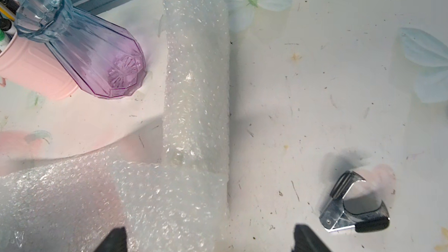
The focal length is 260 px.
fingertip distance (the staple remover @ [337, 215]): 19.8 cm
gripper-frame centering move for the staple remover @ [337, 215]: right 12.4 cm and down 11.5 cm
